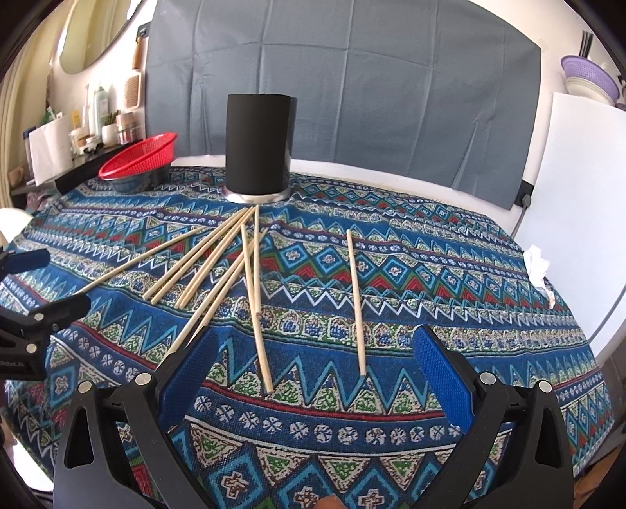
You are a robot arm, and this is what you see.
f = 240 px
Which one is closer up, point 359,397 or point 194,117?
(a) point 359,397 (b) point 194,117
(a) point 359,397
Along the viewing direction, how far away is point 125,239?
(a) 0.62 metres (b) 0.23 metres (c) 0.38 metres
(b) 0.23 metres
please estimate depth for point 220,217
(a) 0.12 metres (b) 0.48 metres (c) 0.19 metres (d) 0.30 metres
(d) 0.30 metres
Tell me the distance from the camera to point 456,439.
(a) 0.06 metres (b) 0.17 metres (c) 0.10 metres
(c) 0.10 metres
